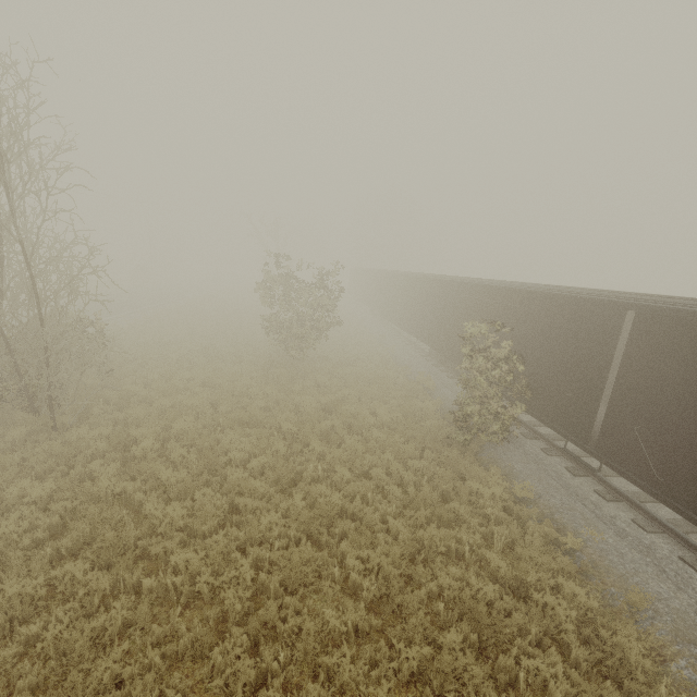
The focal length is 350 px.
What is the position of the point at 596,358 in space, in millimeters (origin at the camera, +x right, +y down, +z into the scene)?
(6060, 253, 8523)

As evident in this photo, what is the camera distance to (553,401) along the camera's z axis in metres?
9.77

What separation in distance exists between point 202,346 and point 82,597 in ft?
49.4

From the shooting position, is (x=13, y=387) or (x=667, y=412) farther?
(x=13, y=387)

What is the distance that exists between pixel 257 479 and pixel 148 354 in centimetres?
1233

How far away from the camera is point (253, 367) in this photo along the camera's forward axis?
16422 millimetres

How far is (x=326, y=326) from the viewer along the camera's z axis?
17578 mm

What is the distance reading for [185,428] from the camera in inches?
397

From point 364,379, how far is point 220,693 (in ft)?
43.2

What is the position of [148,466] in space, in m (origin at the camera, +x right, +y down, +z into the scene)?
(-4.68, 2.77, 8.16)

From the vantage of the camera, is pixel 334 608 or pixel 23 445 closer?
pixel 334 608

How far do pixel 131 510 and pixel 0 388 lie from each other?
6.06 meters

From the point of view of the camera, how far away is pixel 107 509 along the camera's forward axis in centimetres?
668

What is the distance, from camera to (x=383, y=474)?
917cm

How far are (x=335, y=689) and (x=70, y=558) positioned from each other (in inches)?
200

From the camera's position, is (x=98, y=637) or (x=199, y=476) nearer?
(x=98, y=637)

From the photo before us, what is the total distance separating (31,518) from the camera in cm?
645

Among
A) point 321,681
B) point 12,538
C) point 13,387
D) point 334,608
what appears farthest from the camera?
point 13,387

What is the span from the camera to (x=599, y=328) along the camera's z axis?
850 centimetres

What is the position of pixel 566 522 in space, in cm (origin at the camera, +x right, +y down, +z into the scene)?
(498, 396, 795)

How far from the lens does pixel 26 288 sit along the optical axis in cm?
915

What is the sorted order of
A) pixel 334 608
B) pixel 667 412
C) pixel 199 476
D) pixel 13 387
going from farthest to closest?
pixel 13 387
pixel 199 476
pixel 667 412
pixel 334 608
